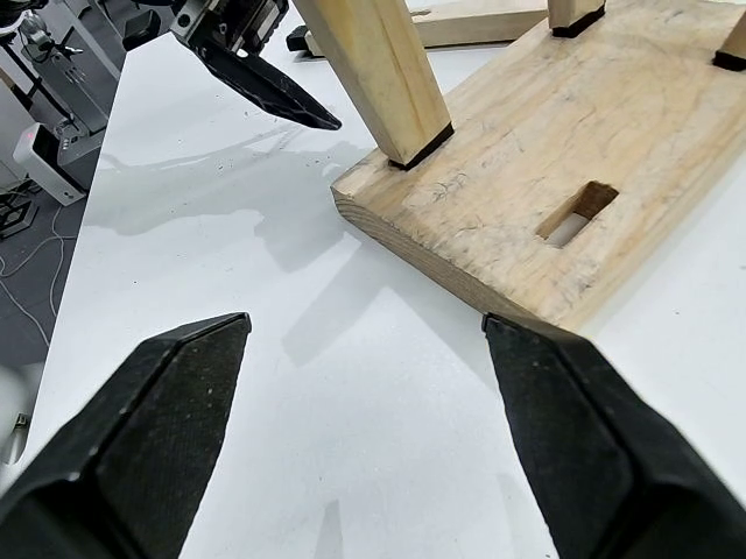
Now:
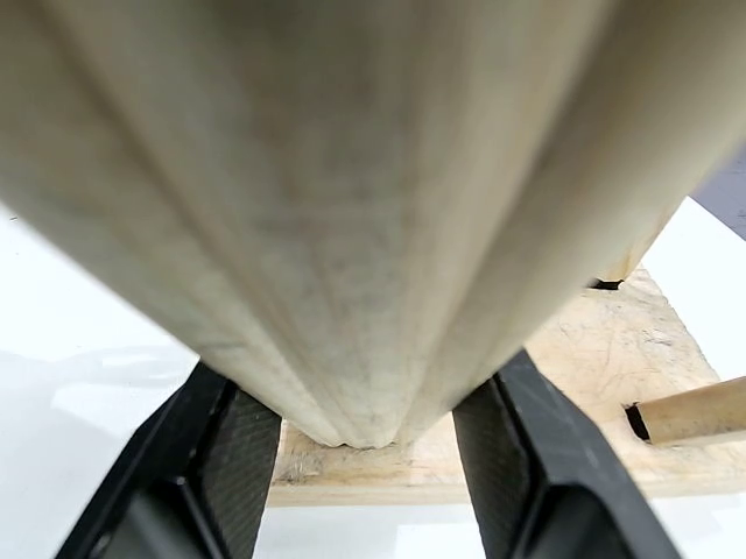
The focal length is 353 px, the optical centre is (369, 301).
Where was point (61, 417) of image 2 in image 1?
[320, 265]
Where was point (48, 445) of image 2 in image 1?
[320, 279]
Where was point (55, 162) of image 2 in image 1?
out of view
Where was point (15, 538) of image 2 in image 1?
[322, 326]
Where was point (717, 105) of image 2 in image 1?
out of view
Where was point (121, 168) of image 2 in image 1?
out of view
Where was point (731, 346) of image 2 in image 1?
out of view
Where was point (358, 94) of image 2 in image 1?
out of view
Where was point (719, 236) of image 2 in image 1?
out of view
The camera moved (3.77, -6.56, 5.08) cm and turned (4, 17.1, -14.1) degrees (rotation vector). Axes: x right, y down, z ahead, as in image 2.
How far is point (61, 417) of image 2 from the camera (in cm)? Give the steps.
In image 1: (320, 265)
Lens distortion: small
Corrected for the turn = (320, 265) rotated by (-4, -17.1, 14.1) degrees = (215, 262)
Disparity in y = 262 − 417 = -155 px
Pixels from centre = 262 − 301 = -39 px
Depth = (focal length × move down − pixels from centre × move ahead) / disparity = (353 × (-6.56) − (-39) × 5.08) / (-155) = (-2315.68 − (-198.12)) / (-155) = -2117.56 / (-155) = 13.7 cm
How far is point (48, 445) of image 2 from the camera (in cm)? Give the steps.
In image 1: (320, 279)
Lens distortion: small
Corrected for the turn = (320, 279) rotated by (-4, -17.1, 14.1) degrees = (210, 277)
Disparity in y = 277 − 445 = -168 px
Pixels from centre = 277 − 301 = -24 px
Depth = (focal length × move down − pixels from centre × move ahead) / disparity = (353 × (-6.56) − (-24) × 5.08) / (-168) = (-2315.68 − (-121.92)) / (-168) = -2193.76 / (-168) = 13.1 cm
